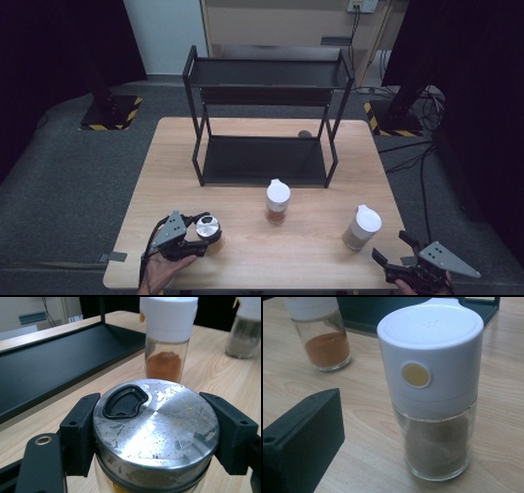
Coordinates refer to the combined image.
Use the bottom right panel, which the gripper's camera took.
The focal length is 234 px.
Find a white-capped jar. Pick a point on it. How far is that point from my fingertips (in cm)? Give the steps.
Where the fingertips would meet: at (446, 395), depth: about 11.2 cm
White-capped jar: at (433, 386), depth: about 12.1 cm
Ahead = object depth - fingertip depth = 12.1 - 11.2 = 0.9 cm
Right of the fingertips: about -0.6 cm
Down from the fingertips: about -0.4 cm
Distance = sqrt(ahead^2 + right^2 + down^2) = sqrt(0.9^2 + (-0.6)^2 + (-0.4)^2) = 1.2 cm
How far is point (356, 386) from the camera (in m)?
0.324
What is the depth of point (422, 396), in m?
0.127
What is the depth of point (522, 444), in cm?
22.4
